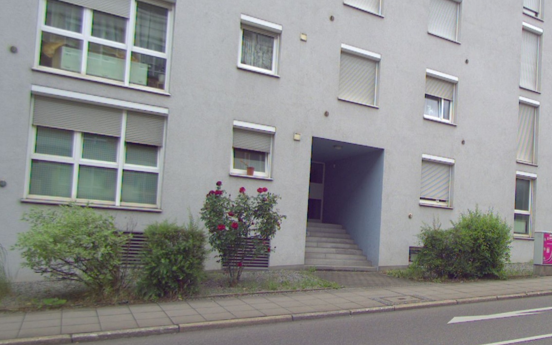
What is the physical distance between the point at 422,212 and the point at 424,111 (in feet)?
10.7

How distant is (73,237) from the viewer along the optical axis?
9142mm

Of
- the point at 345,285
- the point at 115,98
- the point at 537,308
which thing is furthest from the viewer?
the point at 115,98

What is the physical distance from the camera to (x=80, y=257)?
951 cm

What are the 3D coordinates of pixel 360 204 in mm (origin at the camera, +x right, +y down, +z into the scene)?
(2767, 1002, 15602)

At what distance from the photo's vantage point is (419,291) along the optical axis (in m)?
10.1

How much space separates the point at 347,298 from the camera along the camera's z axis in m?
9.32

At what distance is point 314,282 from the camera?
11166mm

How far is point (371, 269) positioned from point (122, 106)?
7730 millimetres

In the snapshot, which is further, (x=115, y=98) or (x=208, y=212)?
(x=115, y=98)

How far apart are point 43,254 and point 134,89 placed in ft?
14.9

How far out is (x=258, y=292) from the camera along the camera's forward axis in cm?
995

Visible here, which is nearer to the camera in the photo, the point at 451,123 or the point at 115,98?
the point at 115,98

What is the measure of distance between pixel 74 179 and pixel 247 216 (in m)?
4.14

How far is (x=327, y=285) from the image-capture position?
420 inches

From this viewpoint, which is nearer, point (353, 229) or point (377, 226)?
point (377, 226)

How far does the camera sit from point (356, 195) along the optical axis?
15.9 metres

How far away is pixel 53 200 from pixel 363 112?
8.44 m

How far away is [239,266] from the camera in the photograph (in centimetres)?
1286

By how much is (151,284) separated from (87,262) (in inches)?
47.7

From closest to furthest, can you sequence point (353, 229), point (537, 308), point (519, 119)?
point (537, 308) → point (353, 229) → point (519, 119)

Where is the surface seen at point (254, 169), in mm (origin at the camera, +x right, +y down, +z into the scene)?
(-523, -72, 13386)

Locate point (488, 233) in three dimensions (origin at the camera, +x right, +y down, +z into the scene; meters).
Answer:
(5.80, 1.56, 12.44)
